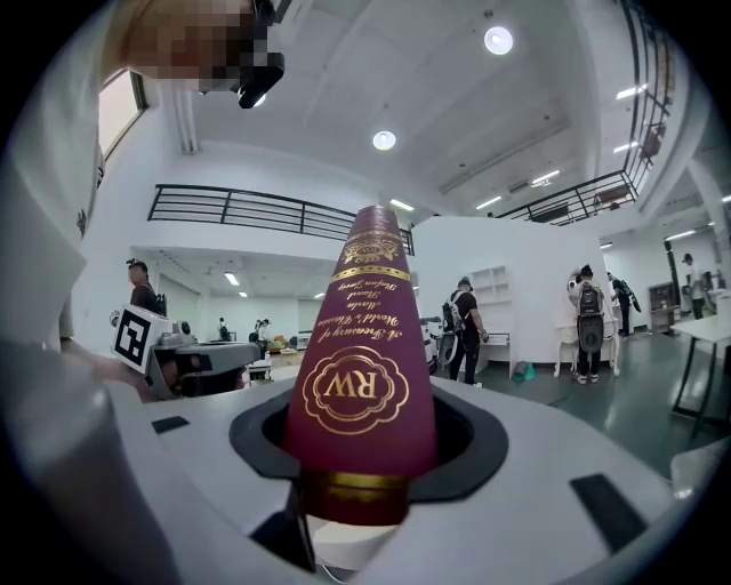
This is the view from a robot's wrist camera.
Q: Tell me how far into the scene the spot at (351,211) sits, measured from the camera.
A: 4.058 m
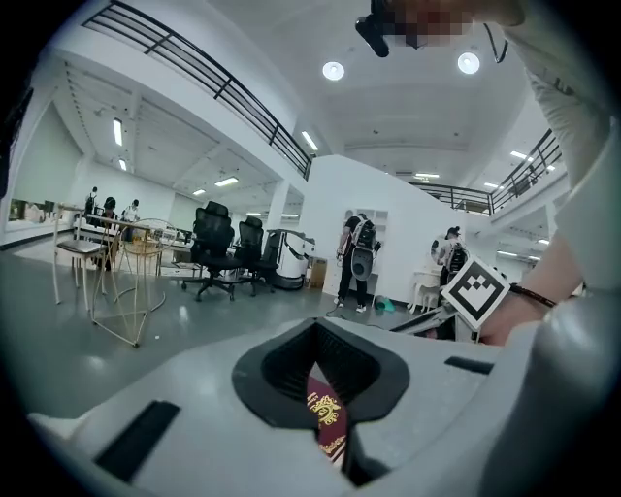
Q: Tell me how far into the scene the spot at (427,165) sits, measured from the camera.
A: 5.221 m
